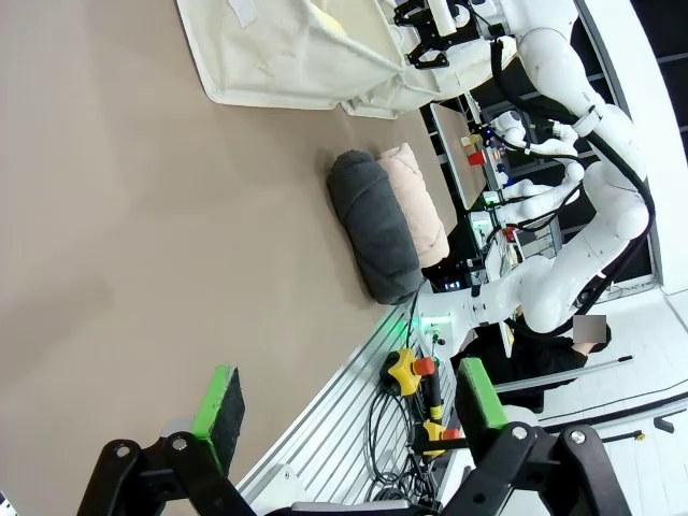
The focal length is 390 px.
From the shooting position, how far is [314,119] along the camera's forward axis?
1.712 ft

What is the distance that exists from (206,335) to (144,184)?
0.417ft

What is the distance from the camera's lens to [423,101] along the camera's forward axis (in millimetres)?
776

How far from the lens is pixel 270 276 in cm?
37.1

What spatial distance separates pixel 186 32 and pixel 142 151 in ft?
0.533

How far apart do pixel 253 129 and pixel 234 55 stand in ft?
0.294

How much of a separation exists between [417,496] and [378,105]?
0.838m

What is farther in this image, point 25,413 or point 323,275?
point 323,275

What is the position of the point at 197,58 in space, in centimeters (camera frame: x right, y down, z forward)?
(-14.7, -20.7, 33.6)

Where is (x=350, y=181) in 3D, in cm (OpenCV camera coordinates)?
(0.9, -10.3, 47.9)

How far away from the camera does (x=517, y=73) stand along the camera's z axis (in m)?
3.650

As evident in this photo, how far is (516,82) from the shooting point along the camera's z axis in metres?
3.689

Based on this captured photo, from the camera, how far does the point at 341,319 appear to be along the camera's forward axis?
46.0 centimetres

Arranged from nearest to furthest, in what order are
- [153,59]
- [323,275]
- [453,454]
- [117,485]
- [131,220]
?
[117,485] < [131,220] < [153,59] < [323,275] < [453,454]

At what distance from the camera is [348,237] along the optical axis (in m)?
0.524

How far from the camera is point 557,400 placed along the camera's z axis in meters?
3.006

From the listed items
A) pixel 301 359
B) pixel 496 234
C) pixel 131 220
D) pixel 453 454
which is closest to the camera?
pixel 131 220

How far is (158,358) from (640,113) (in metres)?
4.555

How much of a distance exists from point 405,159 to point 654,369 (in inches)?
144.07

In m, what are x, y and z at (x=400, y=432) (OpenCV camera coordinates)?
(0.127, 0.377, 0.811)

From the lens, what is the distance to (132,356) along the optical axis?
229 millimetres

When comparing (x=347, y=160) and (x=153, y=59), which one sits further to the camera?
(x=347, y=160)

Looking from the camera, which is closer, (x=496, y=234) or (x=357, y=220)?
(x=357, y=220)
